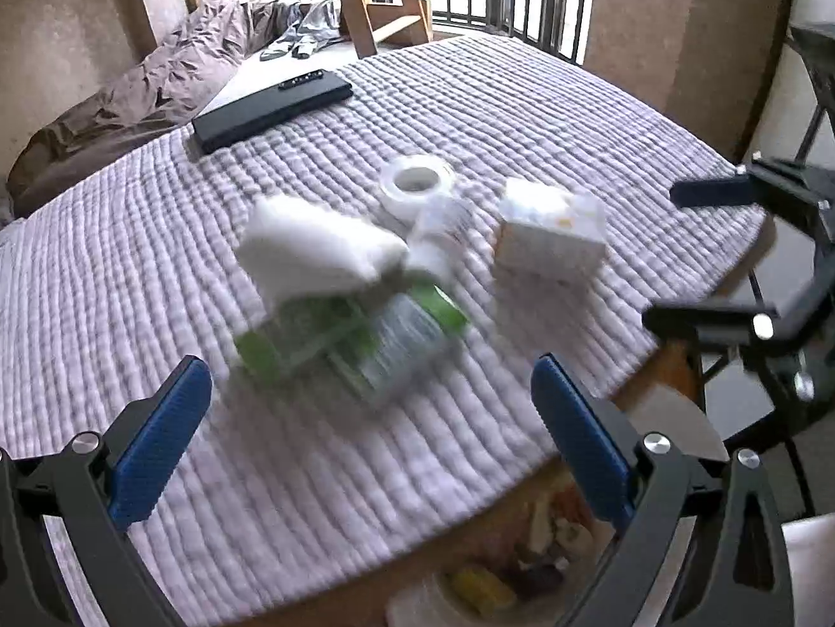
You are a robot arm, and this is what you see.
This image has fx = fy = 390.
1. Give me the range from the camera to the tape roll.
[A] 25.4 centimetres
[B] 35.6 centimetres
[A] 25.4 centimetres
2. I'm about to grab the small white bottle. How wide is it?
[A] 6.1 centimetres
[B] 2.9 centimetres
[B] 2.9 centimetres
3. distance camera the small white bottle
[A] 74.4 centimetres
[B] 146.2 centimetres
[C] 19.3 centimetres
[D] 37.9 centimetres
[C] 19.3 centimetres
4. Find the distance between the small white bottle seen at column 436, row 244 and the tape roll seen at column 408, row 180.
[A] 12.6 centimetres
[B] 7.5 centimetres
[B] 7.5 centimetres
